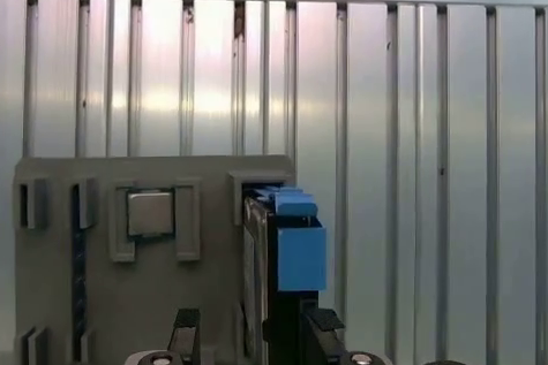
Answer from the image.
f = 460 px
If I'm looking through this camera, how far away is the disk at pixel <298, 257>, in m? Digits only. 0.190
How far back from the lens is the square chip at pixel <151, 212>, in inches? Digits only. 13.0
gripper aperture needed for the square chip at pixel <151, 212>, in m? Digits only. 0.033
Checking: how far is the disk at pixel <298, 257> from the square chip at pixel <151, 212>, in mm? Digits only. 163
